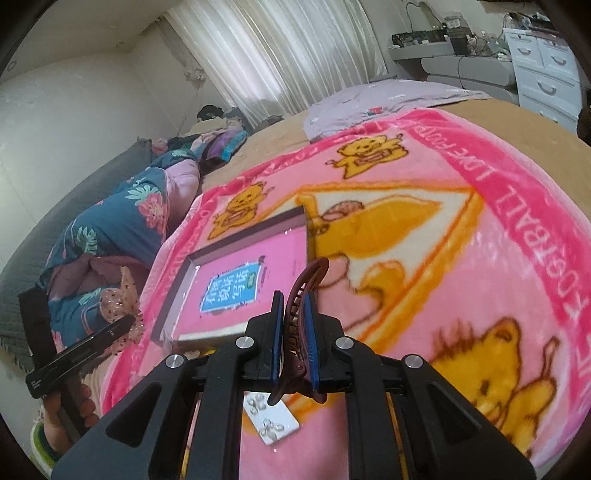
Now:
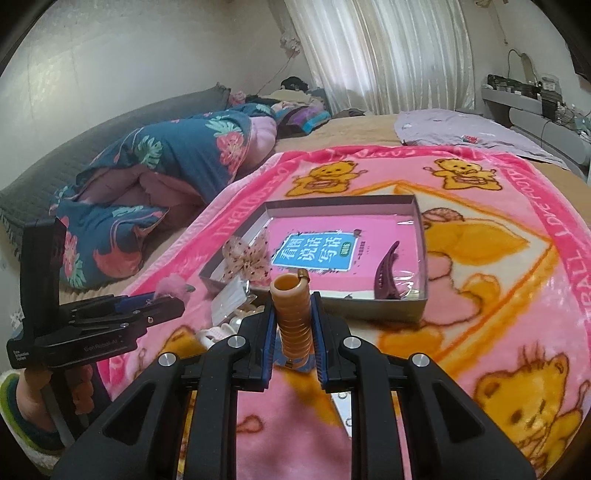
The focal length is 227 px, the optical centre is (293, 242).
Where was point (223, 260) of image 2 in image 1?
[167, 318]
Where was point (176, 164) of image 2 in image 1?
[112, 244]
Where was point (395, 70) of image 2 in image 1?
[299, 65]
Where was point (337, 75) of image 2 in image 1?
[247, 89]
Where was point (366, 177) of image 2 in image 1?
[272, 195]
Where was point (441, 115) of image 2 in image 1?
[350, 94]
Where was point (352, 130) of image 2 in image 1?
[266, 143]
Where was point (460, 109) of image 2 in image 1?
[373, 79]
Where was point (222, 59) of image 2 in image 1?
[136, 112]
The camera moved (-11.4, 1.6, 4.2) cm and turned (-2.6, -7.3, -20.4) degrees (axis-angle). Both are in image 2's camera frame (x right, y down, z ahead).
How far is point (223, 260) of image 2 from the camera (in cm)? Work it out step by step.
Match in image 1: (167, 318)
Lens distortion: too large to triangulate
Depth ≈ 36.7 cm
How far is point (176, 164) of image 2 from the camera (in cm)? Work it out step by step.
Match in image 1: (112, 244)
Lens distortion: too large to triangulate
Depth ≈ 52.2 cm
